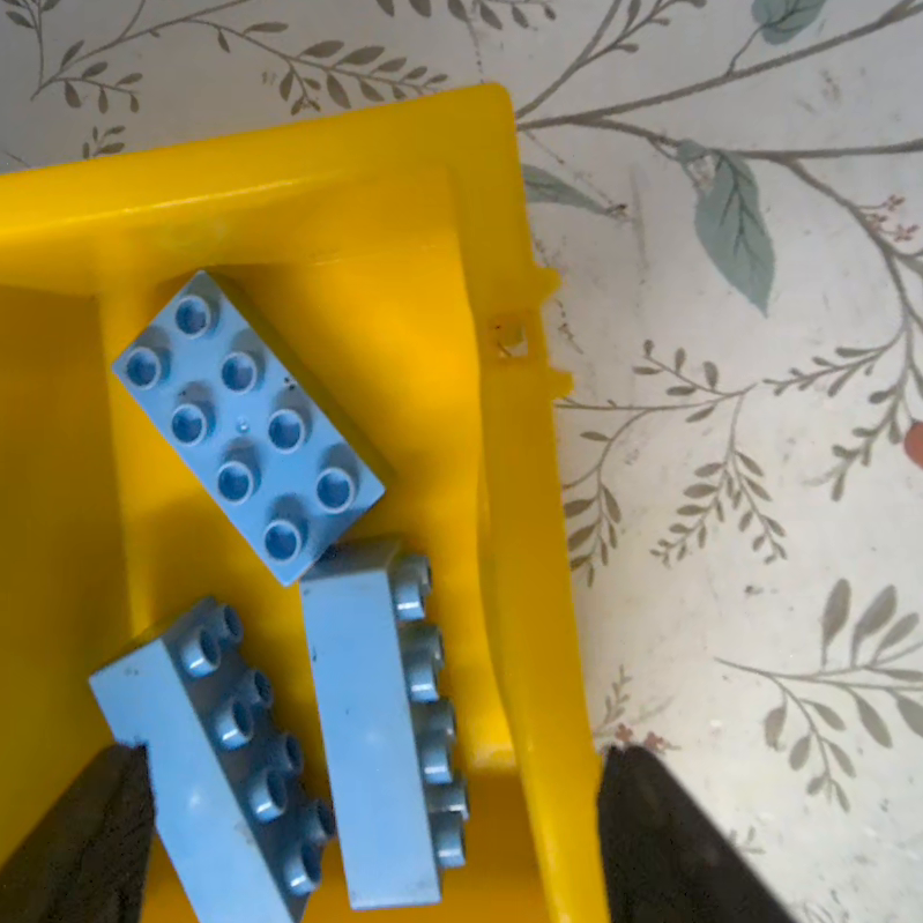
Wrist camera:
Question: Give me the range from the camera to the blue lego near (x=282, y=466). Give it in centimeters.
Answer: 17.4 centimeters, roughly.

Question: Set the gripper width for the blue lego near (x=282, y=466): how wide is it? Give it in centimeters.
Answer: Approximately 3.2 centimeters.

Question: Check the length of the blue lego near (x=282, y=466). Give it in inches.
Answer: Maybe 2.4 inches.

